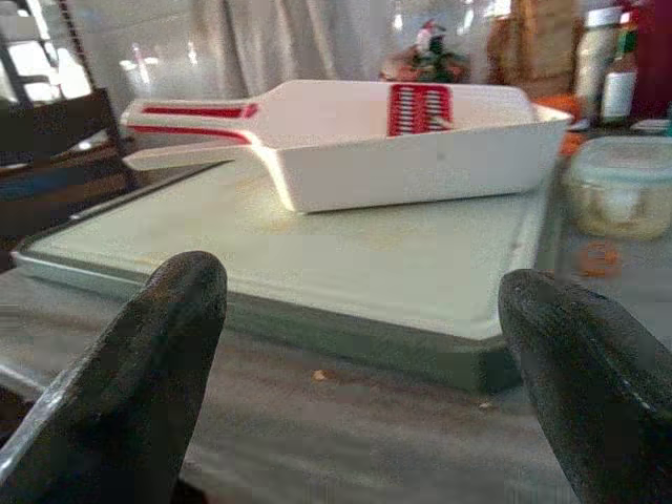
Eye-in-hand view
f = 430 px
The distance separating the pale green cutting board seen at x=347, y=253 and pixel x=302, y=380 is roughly 82 mm.
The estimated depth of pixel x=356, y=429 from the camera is 152 mm.
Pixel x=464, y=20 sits 604 mm from the camera.
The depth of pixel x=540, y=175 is 271 mm.
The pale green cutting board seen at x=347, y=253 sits 236 mm from the camera.
